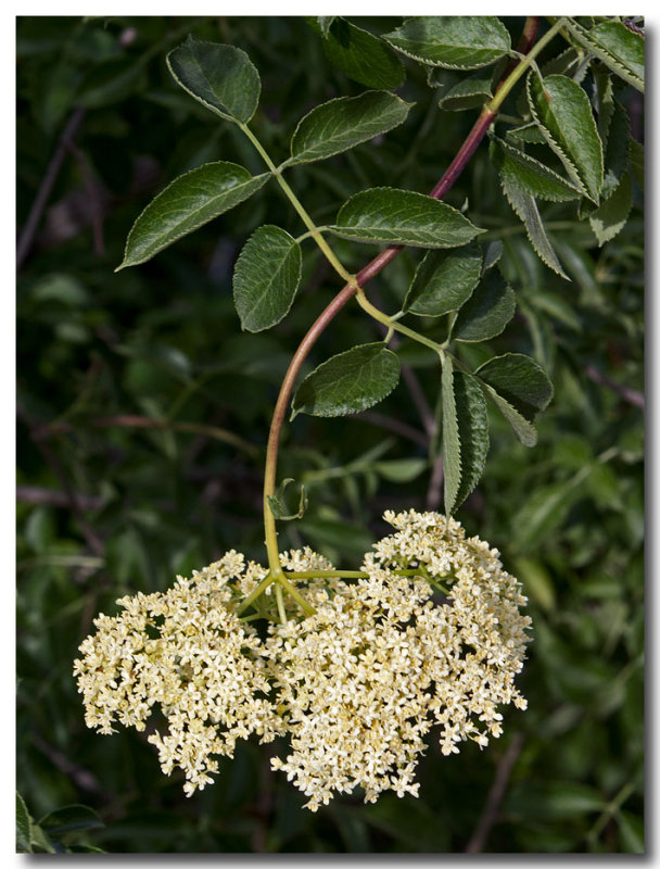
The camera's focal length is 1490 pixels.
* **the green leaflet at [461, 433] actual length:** 2 inches
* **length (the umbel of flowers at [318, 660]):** 5 inches
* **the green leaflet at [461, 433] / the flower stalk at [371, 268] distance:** 2 inches
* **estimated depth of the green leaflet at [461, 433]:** 18 inches
